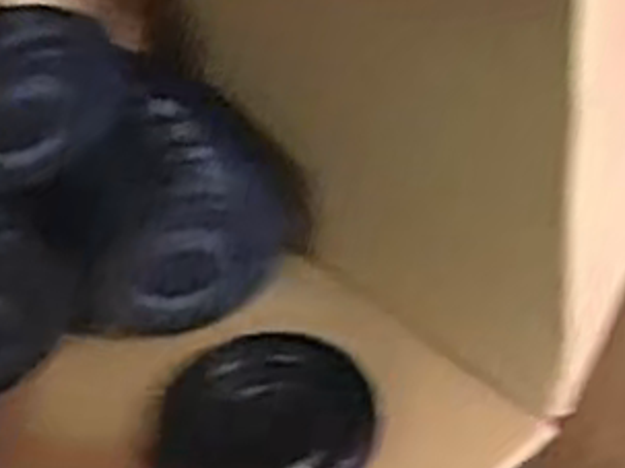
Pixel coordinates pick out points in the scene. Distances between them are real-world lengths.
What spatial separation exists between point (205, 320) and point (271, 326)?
0.145 ft

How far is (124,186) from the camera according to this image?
877 mm

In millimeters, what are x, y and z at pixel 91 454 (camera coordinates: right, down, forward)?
(-123, 124, 846)

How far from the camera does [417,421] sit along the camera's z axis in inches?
33.54

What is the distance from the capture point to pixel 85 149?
86.1 centimetres

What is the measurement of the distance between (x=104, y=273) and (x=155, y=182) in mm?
65

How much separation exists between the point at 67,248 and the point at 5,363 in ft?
0.256

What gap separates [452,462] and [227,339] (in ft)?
0.550

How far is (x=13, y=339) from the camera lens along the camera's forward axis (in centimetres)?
88.4

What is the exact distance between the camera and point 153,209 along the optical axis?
0.877 meters

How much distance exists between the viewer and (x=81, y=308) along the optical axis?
0.897 metres

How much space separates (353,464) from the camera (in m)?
0.826

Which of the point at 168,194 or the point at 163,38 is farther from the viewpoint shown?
the point at 163,38

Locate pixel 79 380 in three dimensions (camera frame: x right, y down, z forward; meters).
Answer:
(-0.137, 0.086, 0.892)

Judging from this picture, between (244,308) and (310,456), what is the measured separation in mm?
125

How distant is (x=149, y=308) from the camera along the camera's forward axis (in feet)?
2.982

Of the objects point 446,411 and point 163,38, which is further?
point 163,38

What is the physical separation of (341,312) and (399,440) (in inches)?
4.43

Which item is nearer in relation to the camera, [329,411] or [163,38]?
[329,411]

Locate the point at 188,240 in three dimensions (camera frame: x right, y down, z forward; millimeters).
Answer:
(-73, 4, 894)

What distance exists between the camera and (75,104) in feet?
2.798
